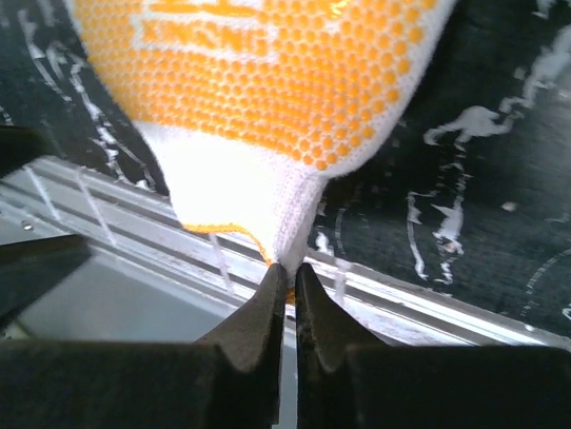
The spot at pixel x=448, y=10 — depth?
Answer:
92 mm
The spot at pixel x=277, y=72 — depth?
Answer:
112 mm
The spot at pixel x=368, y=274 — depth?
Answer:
177 mm
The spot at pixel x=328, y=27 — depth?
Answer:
100 mm
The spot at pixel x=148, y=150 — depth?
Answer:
191 mm
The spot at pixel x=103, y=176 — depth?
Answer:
227 mm
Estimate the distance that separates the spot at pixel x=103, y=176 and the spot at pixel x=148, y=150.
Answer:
51 mm
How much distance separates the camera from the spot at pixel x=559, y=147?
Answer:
105 mm
